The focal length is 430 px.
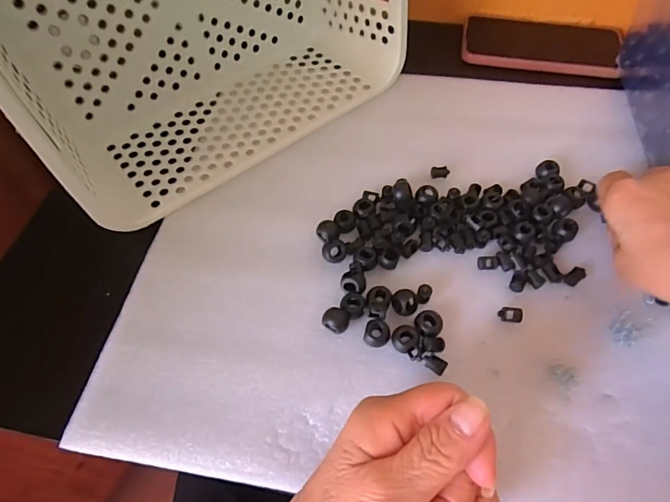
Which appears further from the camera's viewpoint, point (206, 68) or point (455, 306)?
point (206, 68)

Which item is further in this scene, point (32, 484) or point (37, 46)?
point (32, 484)

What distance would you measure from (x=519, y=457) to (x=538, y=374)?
52 millimetres

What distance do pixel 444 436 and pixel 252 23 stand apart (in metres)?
0.397

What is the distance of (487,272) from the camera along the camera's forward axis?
1.013ft

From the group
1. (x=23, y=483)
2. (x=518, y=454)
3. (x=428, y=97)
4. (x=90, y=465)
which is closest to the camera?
(x=518, y=454)

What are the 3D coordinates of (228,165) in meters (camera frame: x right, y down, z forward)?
(-0.090, -0.072, 0.367)

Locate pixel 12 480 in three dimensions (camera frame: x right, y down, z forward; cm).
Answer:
(-45.3, 32.2, 60.8)

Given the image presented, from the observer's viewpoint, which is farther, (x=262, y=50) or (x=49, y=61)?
(x=262, y=50)

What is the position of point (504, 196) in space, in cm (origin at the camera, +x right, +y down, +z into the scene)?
(13.1, -4.2, 33.7)

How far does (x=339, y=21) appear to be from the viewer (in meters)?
0.439

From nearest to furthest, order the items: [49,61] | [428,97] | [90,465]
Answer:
[49,61], [428,97], [90,465]

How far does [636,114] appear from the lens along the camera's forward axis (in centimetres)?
38.4

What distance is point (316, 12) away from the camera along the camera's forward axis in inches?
17.57

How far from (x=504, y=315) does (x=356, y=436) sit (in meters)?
0.143

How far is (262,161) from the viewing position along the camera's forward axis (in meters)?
0.370

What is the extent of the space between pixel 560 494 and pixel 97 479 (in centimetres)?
81.5

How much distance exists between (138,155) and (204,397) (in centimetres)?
22.6

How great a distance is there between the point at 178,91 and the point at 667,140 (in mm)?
418

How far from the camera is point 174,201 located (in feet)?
1.143

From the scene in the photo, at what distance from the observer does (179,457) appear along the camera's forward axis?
0.251m

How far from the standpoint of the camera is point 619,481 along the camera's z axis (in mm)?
244

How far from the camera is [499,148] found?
376 mm
